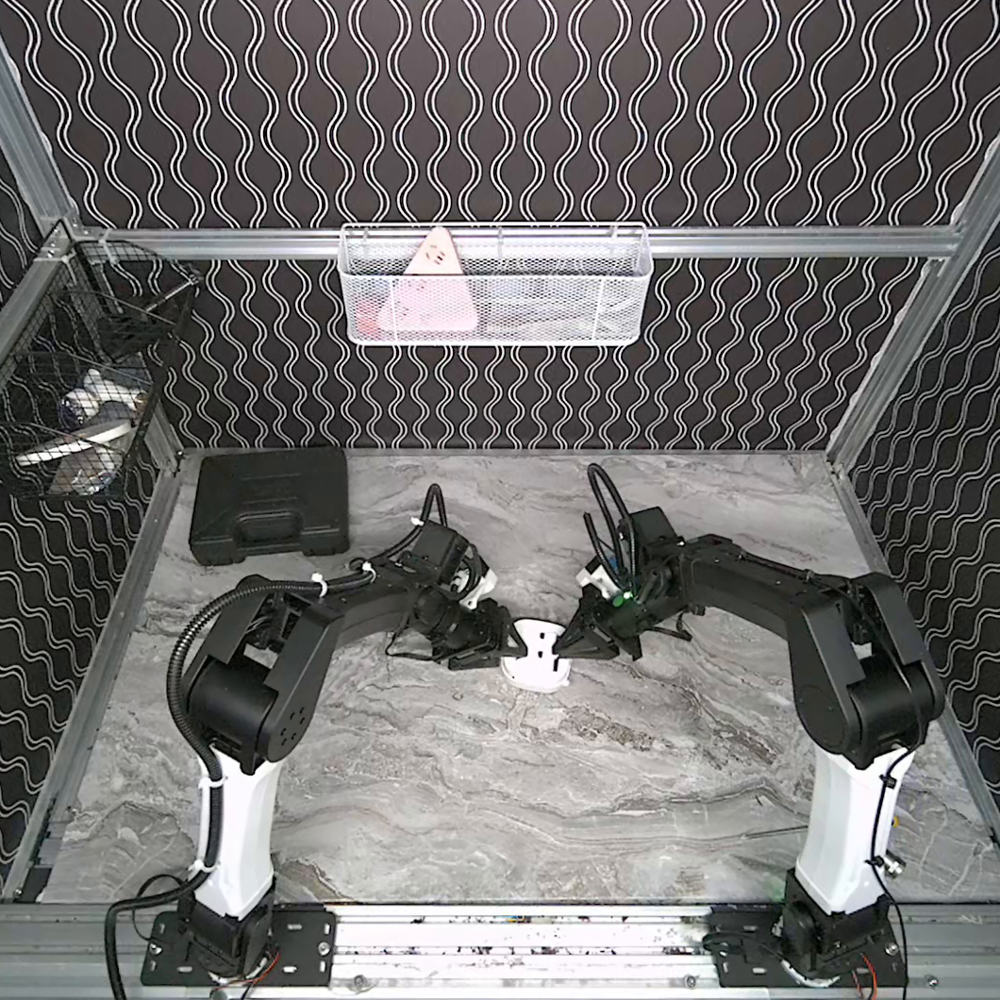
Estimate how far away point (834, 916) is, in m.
0.641
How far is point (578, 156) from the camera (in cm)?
89.8
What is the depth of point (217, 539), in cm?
104.1
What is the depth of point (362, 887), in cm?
80.1
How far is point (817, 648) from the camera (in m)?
0.543
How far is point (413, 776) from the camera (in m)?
0.882
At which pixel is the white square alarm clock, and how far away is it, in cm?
(541, 668), 93.9 cm
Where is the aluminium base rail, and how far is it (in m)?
(530, 929), 0.775 m
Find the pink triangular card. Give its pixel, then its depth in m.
(433, 293), 0.881 m
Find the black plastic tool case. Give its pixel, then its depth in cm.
(266, 500), 109.4 cm
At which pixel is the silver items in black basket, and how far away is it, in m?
(94, 418), 0.871 m
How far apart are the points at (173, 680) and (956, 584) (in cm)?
100.4
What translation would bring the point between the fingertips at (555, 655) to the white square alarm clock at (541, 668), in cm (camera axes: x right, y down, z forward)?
-2.0, 1.6, -1.0
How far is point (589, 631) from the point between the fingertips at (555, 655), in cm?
10.2
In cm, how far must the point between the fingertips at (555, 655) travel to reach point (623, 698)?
10.7
